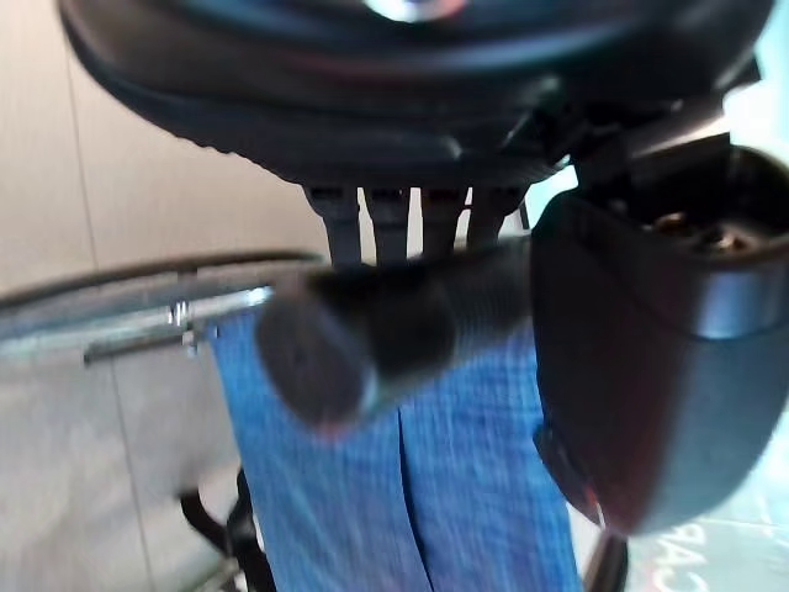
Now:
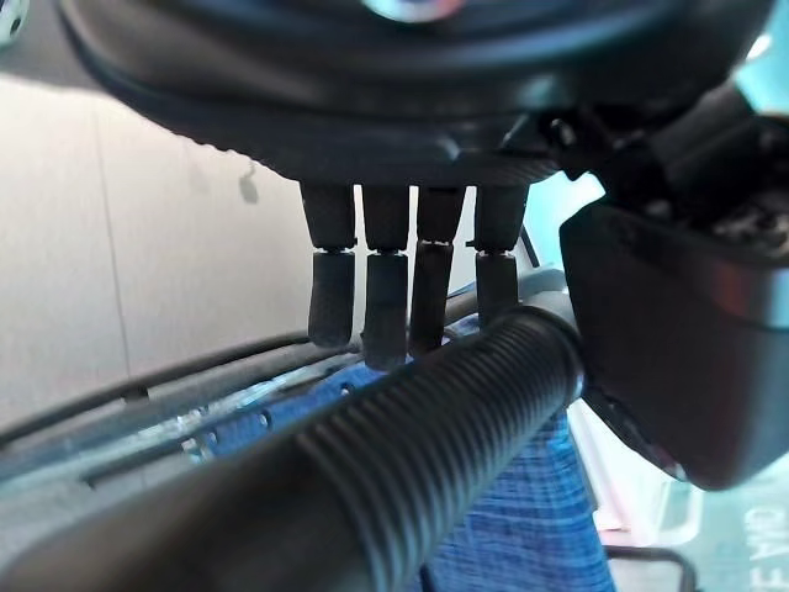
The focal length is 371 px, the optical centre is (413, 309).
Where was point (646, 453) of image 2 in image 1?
on the gripper
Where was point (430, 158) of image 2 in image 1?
on the gripper
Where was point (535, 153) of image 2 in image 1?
on the gripper
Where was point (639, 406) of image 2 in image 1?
on the gripper
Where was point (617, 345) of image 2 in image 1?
on the gripper
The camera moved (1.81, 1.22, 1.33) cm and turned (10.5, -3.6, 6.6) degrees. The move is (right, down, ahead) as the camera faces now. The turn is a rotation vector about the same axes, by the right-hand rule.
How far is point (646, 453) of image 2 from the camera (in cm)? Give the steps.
In image 1: it moves with the camera, so can't triangulate
Estimated depth ≈ 6.9 cm
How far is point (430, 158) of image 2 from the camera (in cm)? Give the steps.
In image 1: it moves with the camera, so can't triangulate
Estimated depth ≈ 6.5 cm
